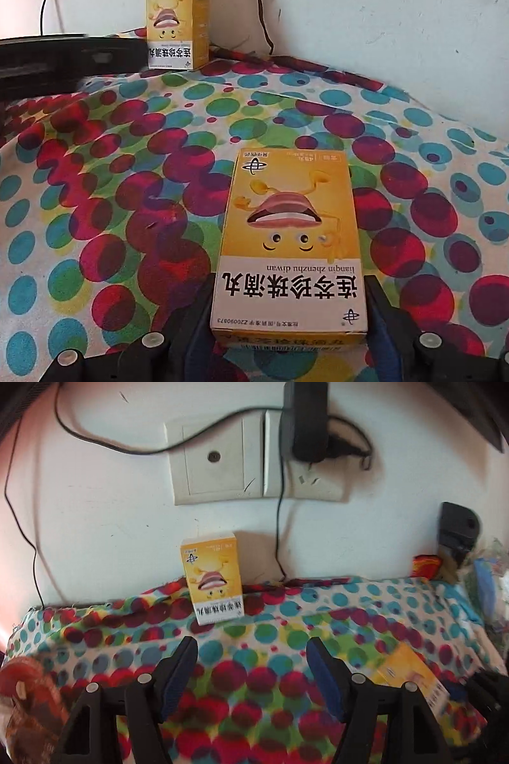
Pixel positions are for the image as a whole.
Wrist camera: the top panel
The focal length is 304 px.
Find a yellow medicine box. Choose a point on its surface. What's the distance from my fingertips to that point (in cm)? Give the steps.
Where the fingertips would meet: pixel (293, 288), depth ≈ 12.9 cm
Yellow medicine box: pixel (291, 239), depth ≈ 10.8 cm
Forward = object depth - fingertip depth = 10.8 - 12.9 = -2.1 cm
Right of the fingertips ≈ -0.1 cm
Down from the fingertips ≈ -2.4 cm
Distance = √(forward² + right² + down²) = √((-2.1)² + (-0.1)² + (-2.4)²) = 3.2 cm
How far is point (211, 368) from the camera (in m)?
0.104
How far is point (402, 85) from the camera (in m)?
0.224
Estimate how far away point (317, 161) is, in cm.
13.2
